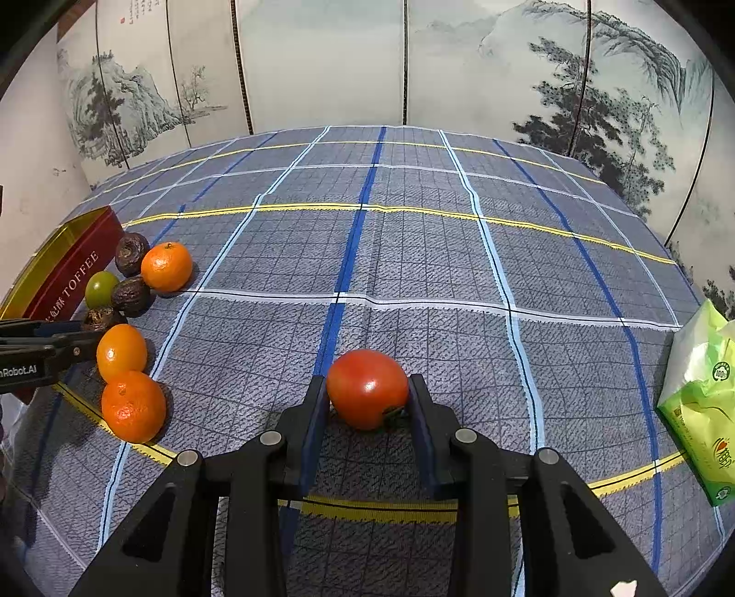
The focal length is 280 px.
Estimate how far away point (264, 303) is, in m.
0.165
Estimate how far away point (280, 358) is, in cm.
14.0
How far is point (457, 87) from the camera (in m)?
0.558
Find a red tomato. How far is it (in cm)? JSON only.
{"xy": [366, 384], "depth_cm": 10.0}
